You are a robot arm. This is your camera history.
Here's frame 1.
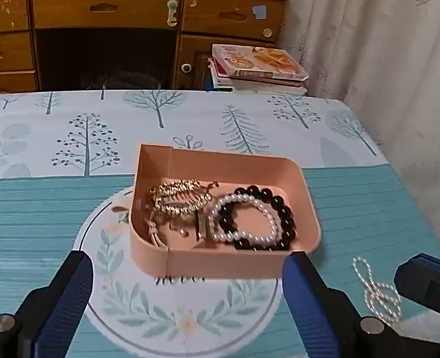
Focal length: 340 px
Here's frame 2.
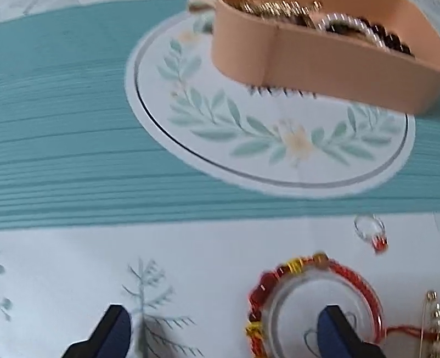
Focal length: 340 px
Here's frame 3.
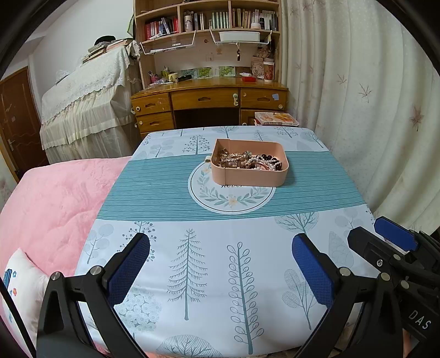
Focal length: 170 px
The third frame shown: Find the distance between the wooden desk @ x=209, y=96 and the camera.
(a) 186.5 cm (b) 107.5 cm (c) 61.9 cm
b

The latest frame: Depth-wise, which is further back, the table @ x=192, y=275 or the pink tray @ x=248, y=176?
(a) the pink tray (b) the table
a

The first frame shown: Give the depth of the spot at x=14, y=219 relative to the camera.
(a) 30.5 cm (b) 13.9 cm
a

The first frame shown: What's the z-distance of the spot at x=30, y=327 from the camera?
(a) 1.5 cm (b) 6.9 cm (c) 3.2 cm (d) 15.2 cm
b

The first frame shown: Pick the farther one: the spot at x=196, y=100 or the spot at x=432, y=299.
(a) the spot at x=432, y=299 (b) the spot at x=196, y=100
b

